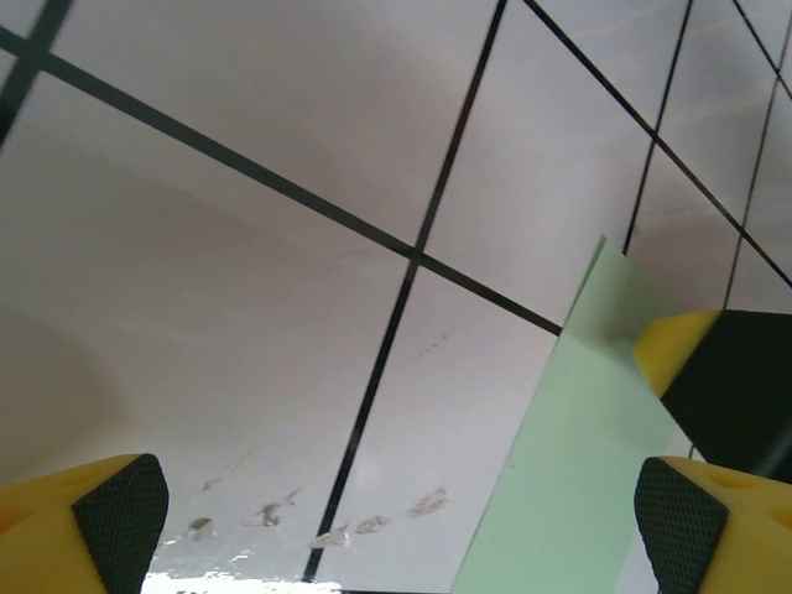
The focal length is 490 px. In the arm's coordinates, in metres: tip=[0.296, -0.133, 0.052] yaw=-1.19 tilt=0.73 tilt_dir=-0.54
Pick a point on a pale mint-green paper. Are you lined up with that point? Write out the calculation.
Pale mint-green paper: pixel (557, 529)
Spot straight below the gripper: (303, 422)
Gap right in the picture ≈ 0.107 m
Gap up in the picture ≈ -0.060 m
Picture right, in the arm's axes = (cos(yaw), sin(yaw)) = (cos(-1.19), sin(-1.19)) = (0.372, -0.928)
Picture up, in the arm's axes = (-sin(yaw), cos(yaw)) = (0.928, 0.372)
Move = gap right * picture right + gap up * picture up = 0.107 * (0.372, -0.928) + (-0.060) * (0.928, 0.372) = (-0.016, -0.122) m
New position = tip + move = (0.296, -0.133) + (-0.016, -0.122) = (0.280, -0.255) m
Distance to move = sqrt((-0.016)^2 + (-0.122)^2) = 0.123 m
Lined up (within 0.02 m)? 0.123 >= 0.02, so no
